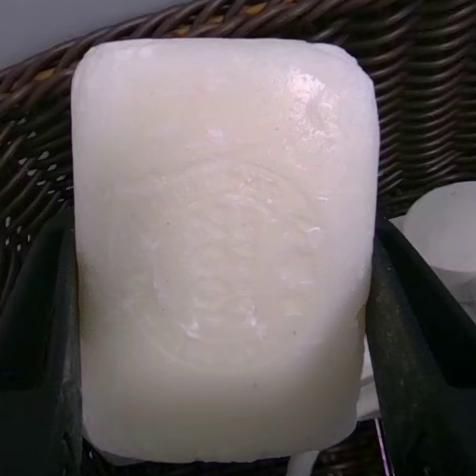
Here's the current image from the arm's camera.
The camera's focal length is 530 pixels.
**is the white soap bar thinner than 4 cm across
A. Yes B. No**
B

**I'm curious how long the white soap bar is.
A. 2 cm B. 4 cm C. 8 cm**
C

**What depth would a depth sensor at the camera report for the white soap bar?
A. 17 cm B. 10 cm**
B

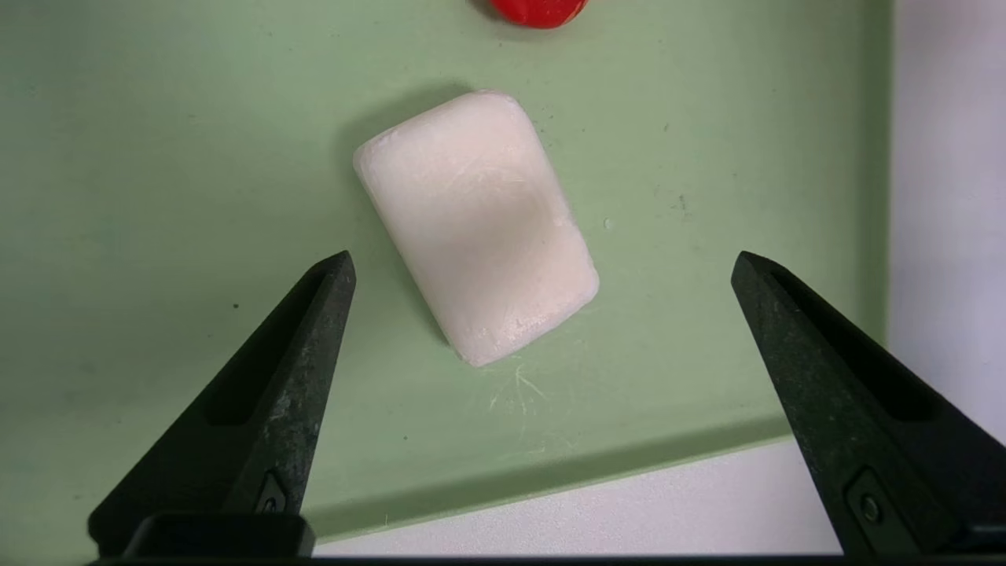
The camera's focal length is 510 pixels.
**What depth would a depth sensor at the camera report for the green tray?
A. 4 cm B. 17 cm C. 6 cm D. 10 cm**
B

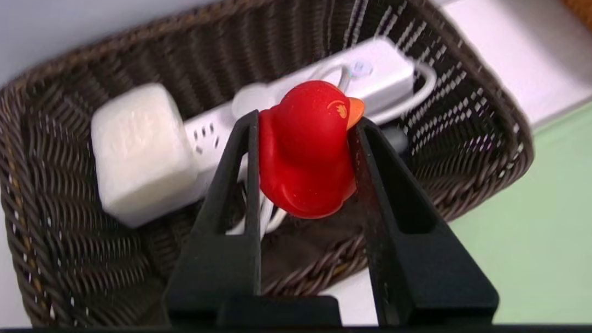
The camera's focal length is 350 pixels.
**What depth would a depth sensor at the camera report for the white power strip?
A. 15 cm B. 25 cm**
B

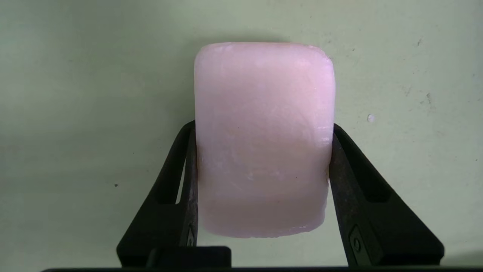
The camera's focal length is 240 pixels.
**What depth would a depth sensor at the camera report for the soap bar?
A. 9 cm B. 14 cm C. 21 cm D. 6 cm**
A

